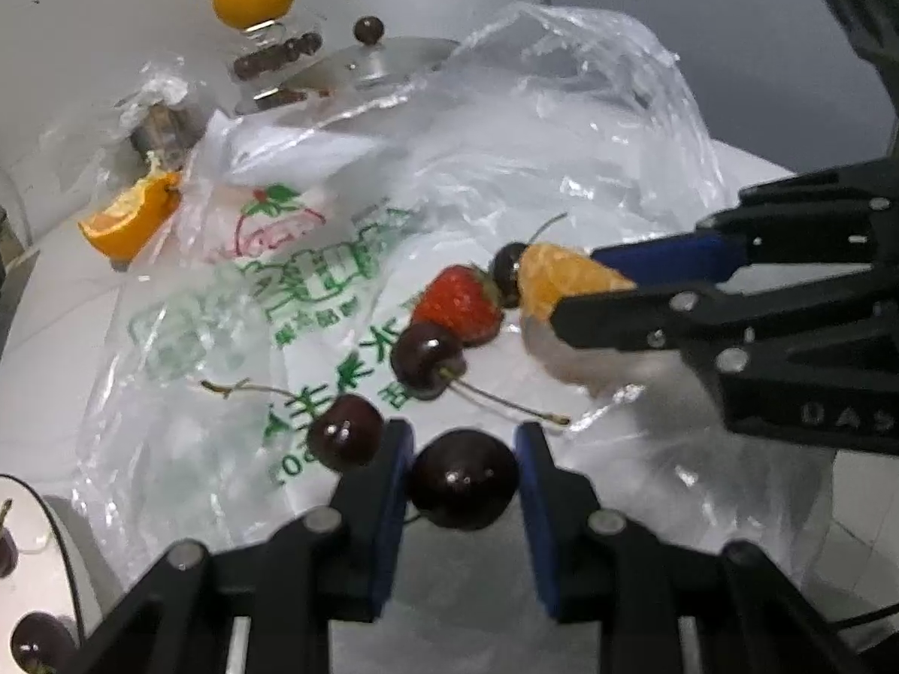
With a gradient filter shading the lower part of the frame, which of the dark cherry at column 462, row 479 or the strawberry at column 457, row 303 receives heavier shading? the dark cherry
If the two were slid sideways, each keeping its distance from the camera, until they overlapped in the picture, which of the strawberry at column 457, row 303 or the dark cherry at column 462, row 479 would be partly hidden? the strawberry
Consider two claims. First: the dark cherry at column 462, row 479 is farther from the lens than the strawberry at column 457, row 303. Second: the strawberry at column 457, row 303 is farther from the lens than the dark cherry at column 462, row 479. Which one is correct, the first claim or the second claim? the second claim
